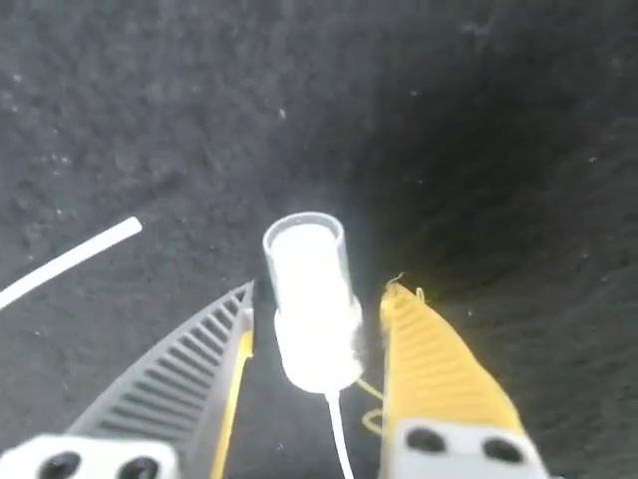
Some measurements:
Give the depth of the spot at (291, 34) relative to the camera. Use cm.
Close to 8.3 centimeters.
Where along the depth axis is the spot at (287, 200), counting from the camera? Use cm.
The depth is 10.6 centimeters.
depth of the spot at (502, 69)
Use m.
Looks like 0.088 meters.
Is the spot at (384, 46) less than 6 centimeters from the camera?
No.
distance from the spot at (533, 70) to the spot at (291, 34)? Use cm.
Around 4.7 centimeters.
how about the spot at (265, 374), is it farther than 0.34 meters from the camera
No.
